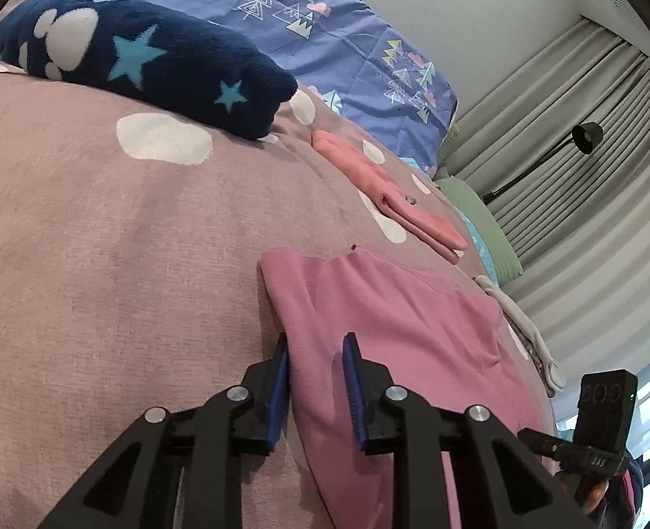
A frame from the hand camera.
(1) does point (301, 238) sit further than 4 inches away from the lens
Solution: Yes.
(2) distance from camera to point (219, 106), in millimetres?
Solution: 176
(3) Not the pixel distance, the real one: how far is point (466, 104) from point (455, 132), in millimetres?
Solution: 316
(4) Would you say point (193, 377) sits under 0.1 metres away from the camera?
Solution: Yes.
